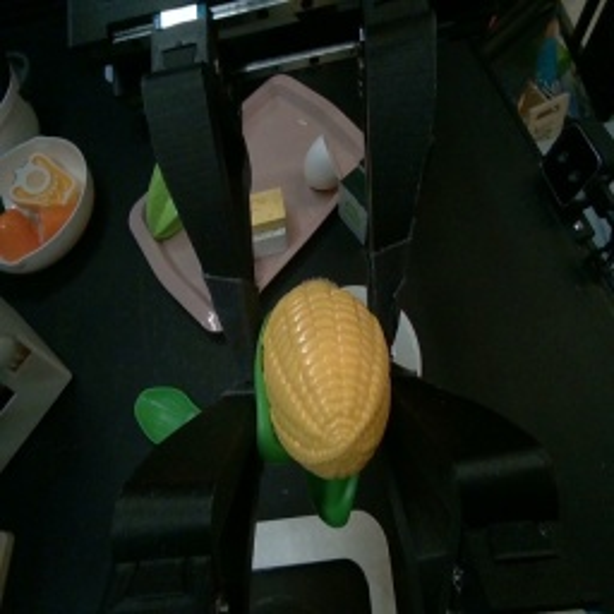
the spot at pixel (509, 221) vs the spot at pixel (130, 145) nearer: the spot at pixel (509, 221)
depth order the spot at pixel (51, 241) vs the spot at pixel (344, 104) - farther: the spot at pixel (344, 104)
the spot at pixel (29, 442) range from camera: 27.4 cm
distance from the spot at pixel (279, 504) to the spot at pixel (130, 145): 30.2 cm
